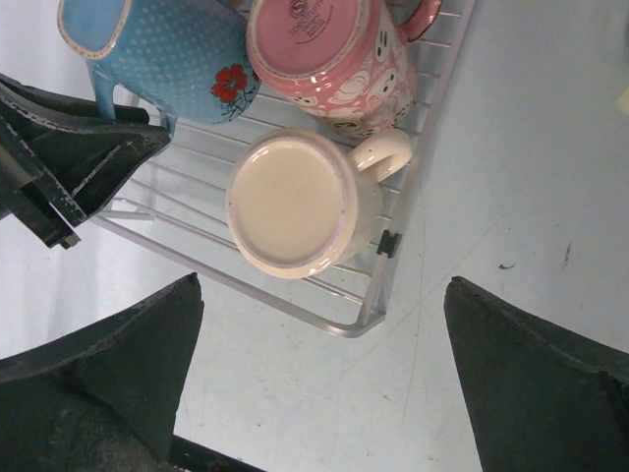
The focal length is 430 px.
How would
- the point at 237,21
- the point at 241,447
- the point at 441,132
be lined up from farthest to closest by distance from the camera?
the point at 241,447 > the point at 441,132 > the point at 237,21

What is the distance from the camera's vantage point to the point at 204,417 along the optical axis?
479 millimetres

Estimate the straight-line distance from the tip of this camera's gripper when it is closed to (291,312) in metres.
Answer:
0.186

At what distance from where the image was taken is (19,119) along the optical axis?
0.671 feet

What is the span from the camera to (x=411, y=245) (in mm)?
381

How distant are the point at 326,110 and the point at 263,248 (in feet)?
0.335

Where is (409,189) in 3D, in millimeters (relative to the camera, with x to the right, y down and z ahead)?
(73, -36, 325)

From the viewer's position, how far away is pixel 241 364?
1.501 ft

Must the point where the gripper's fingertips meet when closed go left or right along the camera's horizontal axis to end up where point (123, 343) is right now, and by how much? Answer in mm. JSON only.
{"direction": "left", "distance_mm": 44}

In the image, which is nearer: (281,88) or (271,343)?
(281,88)

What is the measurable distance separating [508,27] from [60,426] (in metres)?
0.398

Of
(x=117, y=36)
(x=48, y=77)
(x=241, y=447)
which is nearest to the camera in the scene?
(x=117, y=36)

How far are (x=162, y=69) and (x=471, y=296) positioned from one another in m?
0.209

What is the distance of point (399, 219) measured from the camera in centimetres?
32.4

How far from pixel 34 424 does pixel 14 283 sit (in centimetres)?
67.2

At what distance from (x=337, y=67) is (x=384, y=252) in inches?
5.65

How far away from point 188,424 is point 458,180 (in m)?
0.399

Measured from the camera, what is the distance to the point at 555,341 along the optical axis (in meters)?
0.088

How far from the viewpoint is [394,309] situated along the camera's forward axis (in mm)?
389

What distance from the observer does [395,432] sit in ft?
1.279

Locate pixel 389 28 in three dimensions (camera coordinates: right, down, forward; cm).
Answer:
(4.5, -12.5, 25.2)

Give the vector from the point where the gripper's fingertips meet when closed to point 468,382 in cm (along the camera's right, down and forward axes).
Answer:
(4.3, 2.7, -2.5)

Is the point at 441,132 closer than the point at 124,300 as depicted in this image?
Yes

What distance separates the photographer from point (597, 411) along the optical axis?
6.5cm

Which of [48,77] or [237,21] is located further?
[48,77]

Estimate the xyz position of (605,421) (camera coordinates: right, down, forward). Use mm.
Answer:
(45, 28, 63)

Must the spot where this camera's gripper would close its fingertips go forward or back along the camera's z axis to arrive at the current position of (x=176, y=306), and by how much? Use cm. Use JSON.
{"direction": "back", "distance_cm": 2.5}
